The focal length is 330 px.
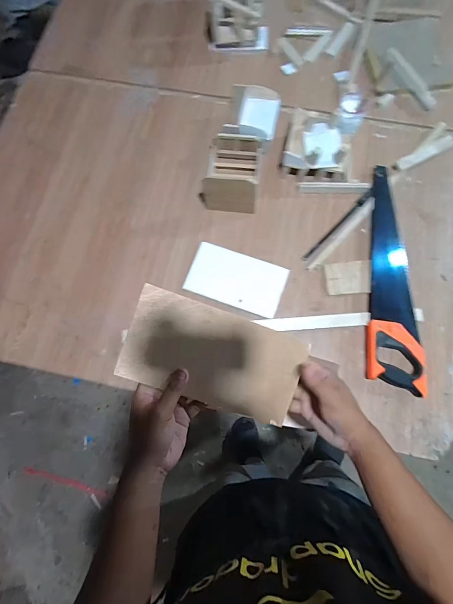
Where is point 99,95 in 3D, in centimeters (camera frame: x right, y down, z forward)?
(-35.9, -58.5, 92.5)

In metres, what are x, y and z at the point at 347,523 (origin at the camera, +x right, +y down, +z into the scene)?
(0.166, 0.305, 0.449)

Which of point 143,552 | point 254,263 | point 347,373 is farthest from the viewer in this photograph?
point 254,263

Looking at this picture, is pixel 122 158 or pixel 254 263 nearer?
pixel 254 263

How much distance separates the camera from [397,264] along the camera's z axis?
2.361 ft

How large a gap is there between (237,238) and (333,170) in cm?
27.6

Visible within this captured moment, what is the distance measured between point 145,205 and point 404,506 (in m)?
0.765

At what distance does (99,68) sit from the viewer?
3.081 ft

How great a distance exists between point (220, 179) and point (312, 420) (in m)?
0.497

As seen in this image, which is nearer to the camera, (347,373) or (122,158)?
(347,373)

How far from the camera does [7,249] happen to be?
0.785 m

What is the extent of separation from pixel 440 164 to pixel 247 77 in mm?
564

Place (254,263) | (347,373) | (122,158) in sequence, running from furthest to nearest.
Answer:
(122,158) → (254,263) → (347,373)

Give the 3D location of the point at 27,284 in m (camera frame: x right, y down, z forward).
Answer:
(-0.463, -0.040, 0.759)

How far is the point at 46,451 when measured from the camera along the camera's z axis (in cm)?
129.0

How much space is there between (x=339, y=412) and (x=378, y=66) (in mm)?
916

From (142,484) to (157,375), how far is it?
12.5cm

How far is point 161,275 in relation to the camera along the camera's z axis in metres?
0.751

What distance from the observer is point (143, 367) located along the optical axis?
41.8 cm

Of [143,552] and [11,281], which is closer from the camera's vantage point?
[143,552]

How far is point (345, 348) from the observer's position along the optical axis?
0.700 meters

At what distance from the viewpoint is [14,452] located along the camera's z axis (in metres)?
1.284

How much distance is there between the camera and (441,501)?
128.9 cm
